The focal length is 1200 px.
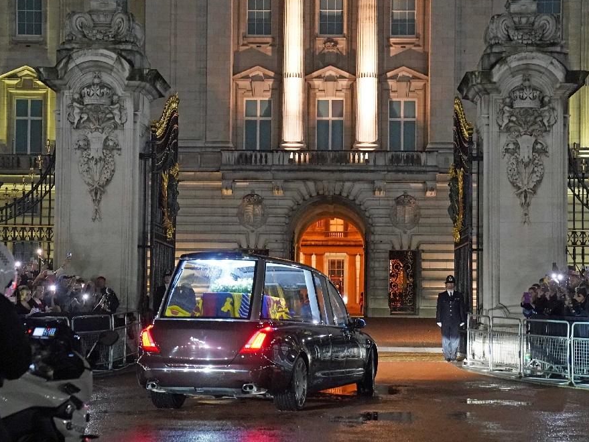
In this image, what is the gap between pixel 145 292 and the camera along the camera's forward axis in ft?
63.7

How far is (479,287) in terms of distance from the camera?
19.5m

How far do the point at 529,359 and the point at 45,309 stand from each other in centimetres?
722

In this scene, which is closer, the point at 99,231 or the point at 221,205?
the point at 99,231

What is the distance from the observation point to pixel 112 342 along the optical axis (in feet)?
24.6

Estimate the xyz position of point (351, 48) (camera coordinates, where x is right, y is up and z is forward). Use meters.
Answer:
(2.42, 7.31, 50.88)

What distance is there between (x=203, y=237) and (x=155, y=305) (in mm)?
28557

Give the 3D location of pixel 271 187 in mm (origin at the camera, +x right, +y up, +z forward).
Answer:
(-936, 1338, 47930)

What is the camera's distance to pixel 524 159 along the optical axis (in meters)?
18.9

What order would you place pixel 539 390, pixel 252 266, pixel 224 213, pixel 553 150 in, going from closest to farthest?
pixel 252 266 < pixel 539 390 < pixel 553 150 < pixel 224 213

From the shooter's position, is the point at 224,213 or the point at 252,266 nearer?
the point at 252,266

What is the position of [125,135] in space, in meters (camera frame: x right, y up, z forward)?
(-2.66, 1.34, 18.99)

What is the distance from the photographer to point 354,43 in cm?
5059

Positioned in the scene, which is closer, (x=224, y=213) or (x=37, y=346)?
(x=37, y=346)

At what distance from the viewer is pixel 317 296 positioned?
14.4 m

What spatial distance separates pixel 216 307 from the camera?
13.1 meters

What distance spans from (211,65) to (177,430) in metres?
39.4

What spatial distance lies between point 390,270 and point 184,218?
28.0ft

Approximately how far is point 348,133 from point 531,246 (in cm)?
3208

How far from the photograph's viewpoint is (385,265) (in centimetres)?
4741

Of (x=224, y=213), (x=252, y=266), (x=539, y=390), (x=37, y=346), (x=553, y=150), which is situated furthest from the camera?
(x=224, y=213)

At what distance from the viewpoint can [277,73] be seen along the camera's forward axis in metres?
50.8

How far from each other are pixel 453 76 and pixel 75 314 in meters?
34.7
